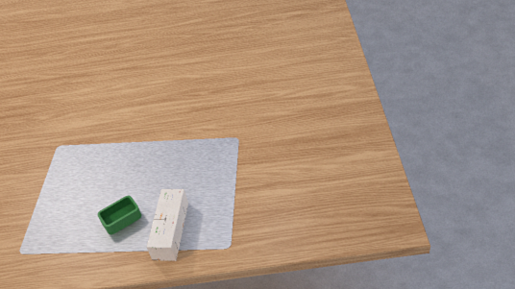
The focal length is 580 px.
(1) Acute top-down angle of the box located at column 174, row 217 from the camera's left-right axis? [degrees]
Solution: 85
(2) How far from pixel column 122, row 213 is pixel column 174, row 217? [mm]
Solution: 141
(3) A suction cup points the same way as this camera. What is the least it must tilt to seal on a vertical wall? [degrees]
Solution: 46
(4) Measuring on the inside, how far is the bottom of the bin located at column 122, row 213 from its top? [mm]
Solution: 24
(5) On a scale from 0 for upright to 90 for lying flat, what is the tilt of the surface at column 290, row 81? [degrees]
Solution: 90
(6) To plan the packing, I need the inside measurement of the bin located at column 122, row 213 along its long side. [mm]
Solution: 69
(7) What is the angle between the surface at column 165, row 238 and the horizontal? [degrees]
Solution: 0
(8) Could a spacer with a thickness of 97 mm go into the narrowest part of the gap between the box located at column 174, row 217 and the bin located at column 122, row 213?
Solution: Nope.
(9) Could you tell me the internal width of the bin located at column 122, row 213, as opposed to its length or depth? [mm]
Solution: 40
